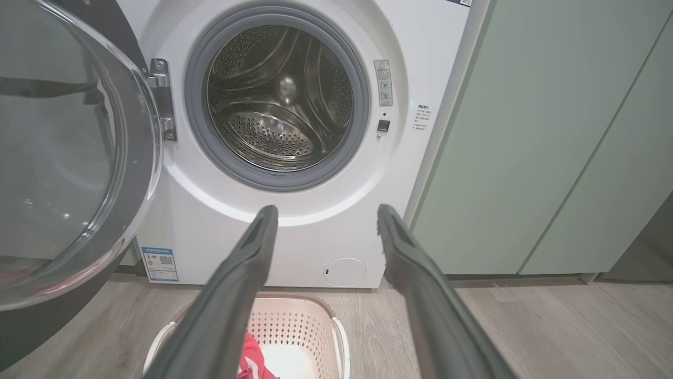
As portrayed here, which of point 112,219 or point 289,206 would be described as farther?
point 289,206

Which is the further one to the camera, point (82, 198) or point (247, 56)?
point (247, 56)

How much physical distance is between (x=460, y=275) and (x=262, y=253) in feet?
2.745

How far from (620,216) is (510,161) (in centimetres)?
52.1

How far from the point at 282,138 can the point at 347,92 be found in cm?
15.5

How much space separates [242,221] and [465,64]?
0.543 metres

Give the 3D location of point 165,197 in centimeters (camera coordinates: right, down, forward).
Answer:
(-34.5, 3.3, 51.9)

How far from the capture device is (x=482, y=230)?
680 millimetres

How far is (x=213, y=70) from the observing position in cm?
43.7

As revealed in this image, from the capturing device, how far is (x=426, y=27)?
0.424m

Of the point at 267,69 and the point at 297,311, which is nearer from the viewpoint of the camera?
the point at 267,69

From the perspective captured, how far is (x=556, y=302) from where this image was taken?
0.828 meters

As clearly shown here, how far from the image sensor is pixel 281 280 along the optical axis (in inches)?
26.53

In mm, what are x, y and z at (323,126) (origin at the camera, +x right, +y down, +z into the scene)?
(-25, -107, 511)

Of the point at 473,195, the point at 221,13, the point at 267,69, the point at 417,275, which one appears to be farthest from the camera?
the point at 473,195

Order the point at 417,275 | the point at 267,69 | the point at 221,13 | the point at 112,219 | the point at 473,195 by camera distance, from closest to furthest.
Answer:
the point at 417,275, the point at 112,219, the point at 221,13, the point at 267,69, the point at 473,195

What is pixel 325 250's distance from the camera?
638 mm

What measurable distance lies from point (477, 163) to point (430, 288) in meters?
0.586

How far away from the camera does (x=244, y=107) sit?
48.2cm

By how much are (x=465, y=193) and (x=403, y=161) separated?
0.194 m

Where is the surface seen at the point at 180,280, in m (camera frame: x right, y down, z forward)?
(-0.388, 0.248, 0.637)

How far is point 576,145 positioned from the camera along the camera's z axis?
0.596 metres

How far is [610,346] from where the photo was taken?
696mm
